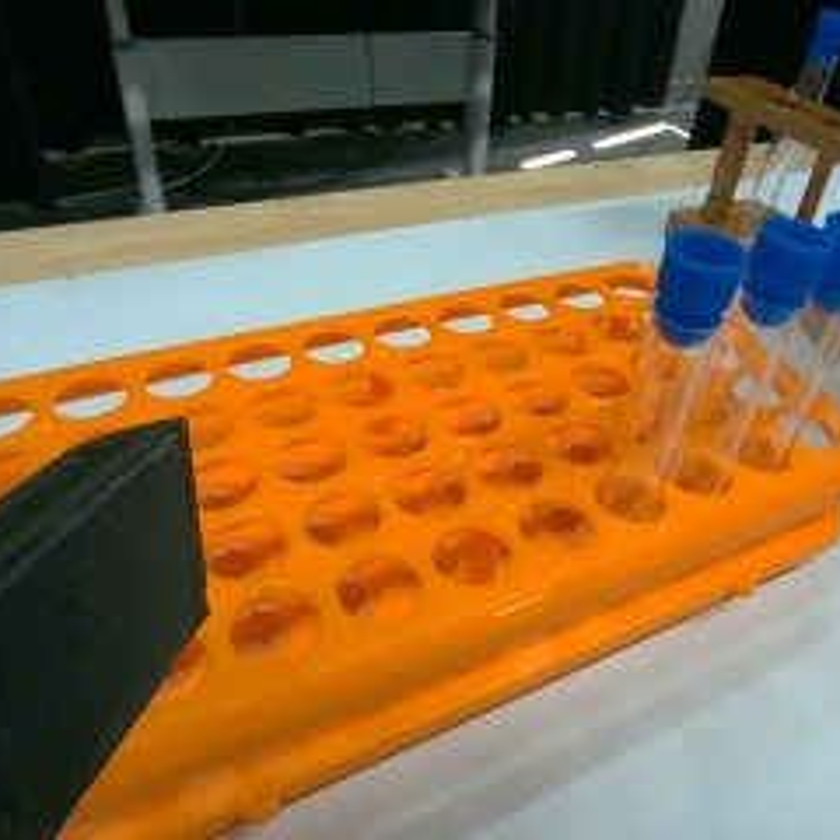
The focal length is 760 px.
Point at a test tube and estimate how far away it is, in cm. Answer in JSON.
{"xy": [705, 260], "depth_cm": 15.0}
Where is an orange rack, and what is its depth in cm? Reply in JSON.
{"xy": [432, 575], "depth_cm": 16.5}
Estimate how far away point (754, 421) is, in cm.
19.6
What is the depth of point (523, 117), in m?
2.43
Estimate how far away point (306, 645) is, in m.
0.15
